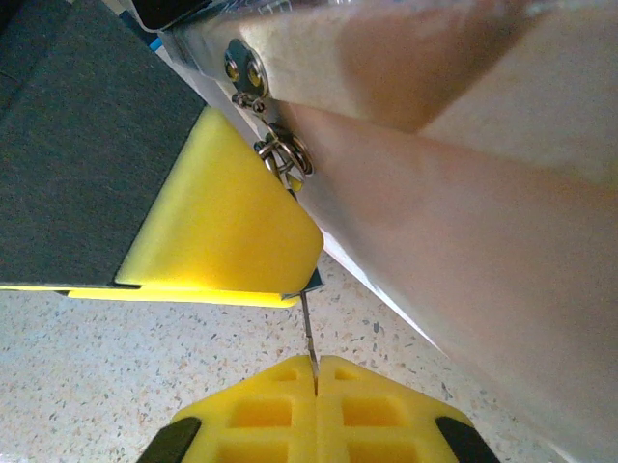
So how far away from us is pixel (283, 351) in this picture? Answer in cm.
19.3 cm
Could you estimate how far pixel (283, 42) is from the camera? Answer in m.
0.062 m
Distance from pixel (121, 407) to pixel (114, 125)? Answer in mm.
212 mm
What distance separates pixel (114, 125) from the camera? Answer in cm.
6.6 cm
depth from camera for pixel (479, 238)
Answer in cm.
5.1 cm
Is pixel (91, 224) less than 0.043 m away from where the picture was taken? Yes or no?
no
